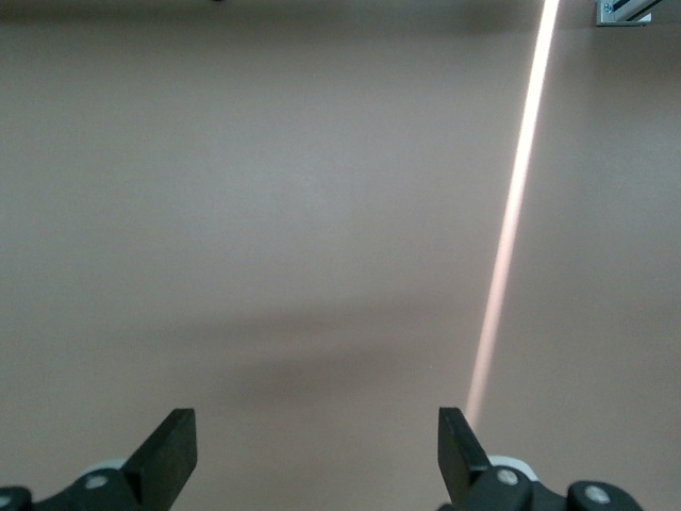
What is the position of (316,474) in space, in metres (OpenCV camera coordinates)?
(-0.040, 0.314, 0.601)

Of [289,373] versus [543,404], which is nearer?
[289,373]

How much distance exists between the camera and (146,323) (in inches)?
22.20

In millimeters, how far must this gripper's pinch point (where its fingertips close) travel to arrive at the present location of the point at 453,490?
57

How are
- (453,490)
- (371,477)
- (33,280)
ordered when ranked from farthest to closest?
1. (371,477)
2. (33,280)
3. (453,490)

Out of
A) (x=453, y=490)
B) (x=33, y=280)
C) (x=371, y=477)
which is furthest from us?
(x=371, y=477)

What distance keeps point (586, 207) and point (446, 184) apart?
22.4 centimetres

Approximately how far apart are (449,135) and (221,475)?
587mm

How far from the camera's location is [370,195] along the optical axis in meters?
0.59

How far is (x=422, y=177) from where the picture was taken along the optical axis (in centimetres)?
59.3

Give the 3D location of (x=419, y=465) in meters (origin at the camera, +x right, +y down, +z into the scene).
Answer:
(0.114, 0.309, 0.616)

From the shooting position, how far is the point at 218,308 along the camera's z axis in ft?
1.88

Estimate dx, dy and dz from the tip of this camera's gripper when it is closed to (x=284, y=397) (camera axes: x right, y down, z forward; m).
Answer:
(-0.074, 0.135, 0.425)

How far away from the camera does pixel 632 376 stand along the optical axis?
2.120 ft

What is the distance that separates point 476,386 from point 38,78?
2.424 ft

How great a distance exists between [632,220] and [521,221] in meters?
0.18

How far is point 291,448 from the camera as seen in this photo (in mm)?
595

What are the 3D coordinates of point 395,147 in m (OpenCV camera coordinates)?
(0.073, -0.160, 0.586)

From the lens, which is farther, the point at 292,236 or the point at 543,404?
the point at 543,404

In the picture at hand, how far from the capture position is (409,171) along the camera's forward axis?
591 millimetres

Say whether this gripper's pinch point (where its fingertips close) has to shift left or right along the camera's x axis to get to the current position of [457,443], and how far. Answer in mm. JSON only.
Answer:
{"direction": "right", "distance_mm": 44}

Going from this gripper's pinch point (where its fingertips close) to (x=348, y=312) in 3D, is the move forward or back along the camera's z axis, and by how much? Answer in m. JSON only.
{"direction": "forward", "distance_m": 0.428}

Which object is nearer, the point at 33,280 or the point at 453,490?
the point at 453,490

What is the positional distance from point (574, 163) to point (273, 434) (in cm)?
59.8

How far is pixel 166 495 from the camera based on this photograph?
0.410ft

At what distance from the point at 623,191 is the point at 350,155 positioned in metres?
0.42

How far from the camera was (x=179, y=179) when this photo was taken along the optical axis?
558 mm
